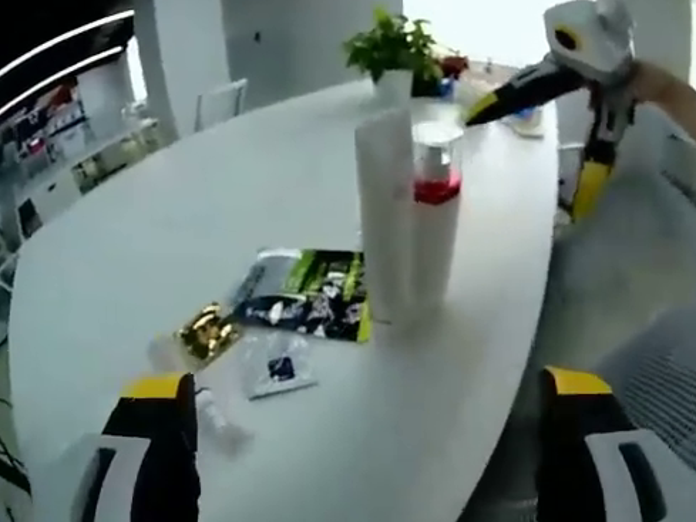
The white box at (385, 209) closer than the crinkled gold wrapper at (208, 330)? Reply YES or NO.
YES
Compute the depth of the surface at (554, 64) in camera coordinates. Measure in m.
The surface at (554, 64) sits about 0.188 meters away.
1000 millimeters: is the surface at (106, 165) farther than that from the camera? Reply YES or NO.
YES
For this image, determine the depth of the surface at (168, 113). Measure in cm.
It's about 202.8 centimeters away.
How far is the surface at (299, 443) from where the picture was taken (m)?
0.194 meters.
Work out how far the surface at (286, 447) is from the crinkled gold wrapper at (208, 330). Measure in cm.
Looks like 14.5 centimeters.
